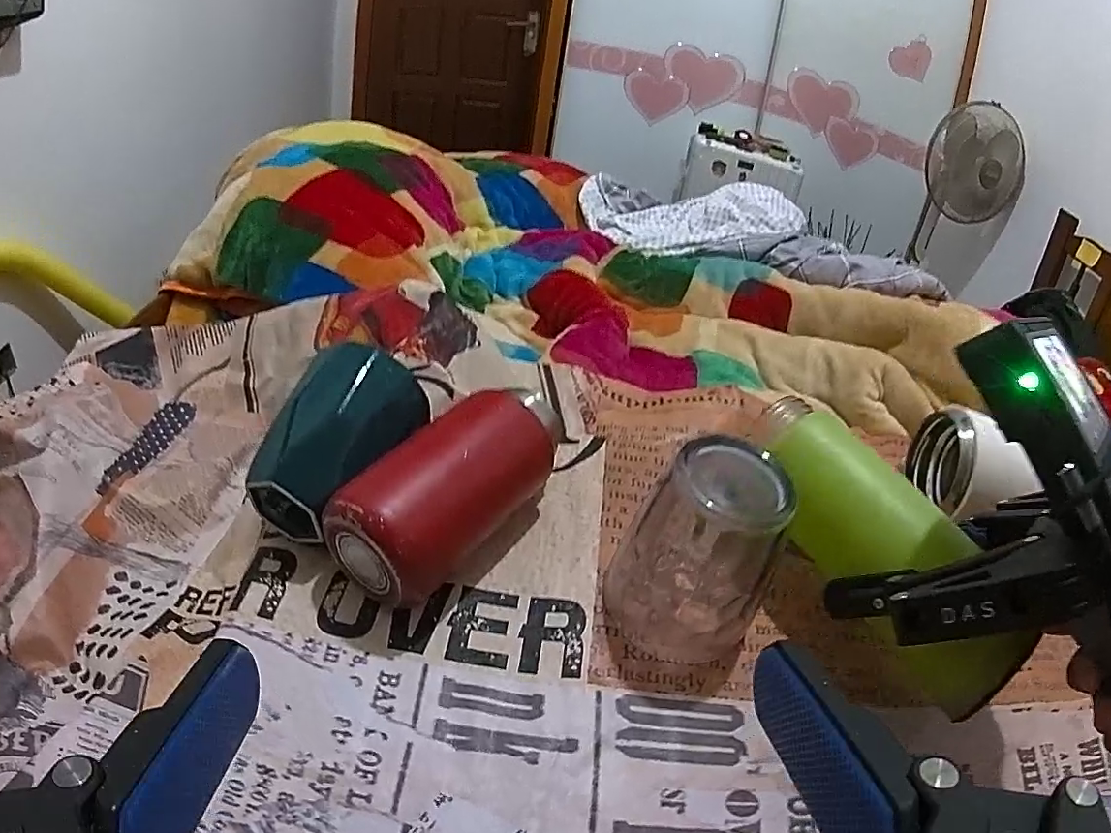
### At which pixel can you see a quilt, and how far away, in cm? Answer NOT_FOUND if you can't see it.
[467, 231], 83.7 cm

### Where in the image do you see a newspaper-print cloth, and how far from the camera (in cm)? Answer NOT_FOUND if you can't see it.
[506, 784], 21.0 cm

### Can you see the dark teal mug? Yes or no?
Yes

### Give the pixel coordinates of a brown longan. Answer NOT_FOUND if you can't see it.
NOT_FOUND

### Compute the real length of the red bottle. Answer NOT_FOUND if you can't see it.
13.0 cm

